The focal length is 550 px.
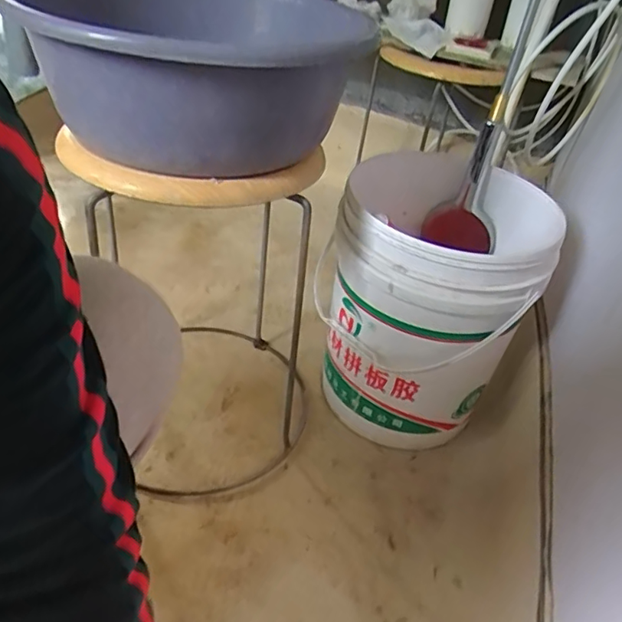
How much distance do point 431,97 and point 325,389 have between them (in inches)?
28.79

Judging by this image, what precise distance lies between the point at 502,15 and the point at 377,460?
1.103m

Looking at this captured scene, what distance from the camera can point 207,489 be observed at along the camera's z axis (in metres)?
0.757

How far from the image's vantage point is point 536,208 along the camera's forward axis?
0.774m

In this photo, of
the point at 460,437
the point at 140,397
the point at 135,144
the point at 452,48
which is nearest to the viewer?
the point at 140,397

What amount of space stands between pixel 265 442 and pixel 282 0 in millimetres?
579

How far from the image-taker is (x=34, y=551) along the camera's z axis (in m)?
0.302

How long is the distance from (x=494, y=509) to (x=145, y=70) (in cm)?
66.8

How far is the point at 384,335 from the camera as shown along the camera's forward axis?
0.734 metres

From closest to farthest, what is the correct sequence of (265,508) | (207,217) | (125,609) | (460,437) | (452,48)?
(125,609), (265,508), (460,437), (452,48), (207,217)

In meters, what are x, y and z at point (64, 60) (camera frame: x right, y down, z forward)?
(-0.200, -0.204, 0.448)

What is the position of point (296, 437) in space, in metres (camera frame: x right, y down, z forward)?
(-0.021, 0.189, 0.827)

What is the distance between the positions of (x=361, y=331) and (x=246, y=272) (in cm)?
48.6

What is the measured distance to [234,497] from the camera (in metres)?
0.746

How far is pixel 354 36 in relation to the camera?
1.875 feet

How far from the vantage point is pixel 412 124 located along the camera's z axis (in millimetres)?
1356

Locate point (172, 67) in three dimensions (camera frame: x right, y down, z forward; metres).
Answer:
(-0.108, -0.190, 0.429)

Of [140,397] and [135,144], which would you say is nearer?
[140,397]

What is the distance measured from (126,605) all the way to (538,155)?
1237 millimetres

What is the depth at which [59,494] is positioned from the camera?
0.987 ft

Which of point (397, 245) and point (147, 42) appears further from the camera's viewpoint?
point (397, 245)

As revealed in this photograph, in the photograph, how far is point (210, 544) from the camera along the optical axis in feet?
2.295

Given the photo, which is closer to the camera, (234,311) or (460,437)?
(460,437)
